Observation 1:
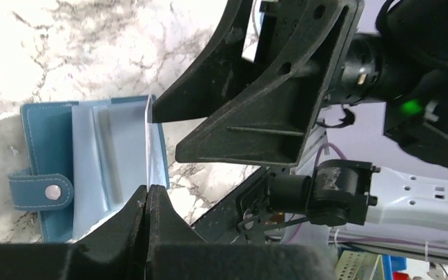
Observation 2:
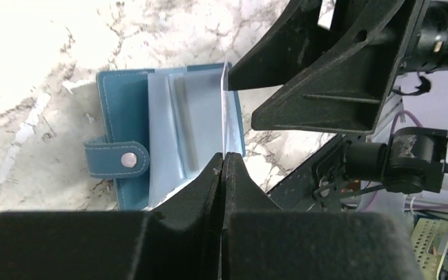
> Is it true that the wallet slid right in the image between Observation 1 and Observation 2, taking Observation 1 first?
yes
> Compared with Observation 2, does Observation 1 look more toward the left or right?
right
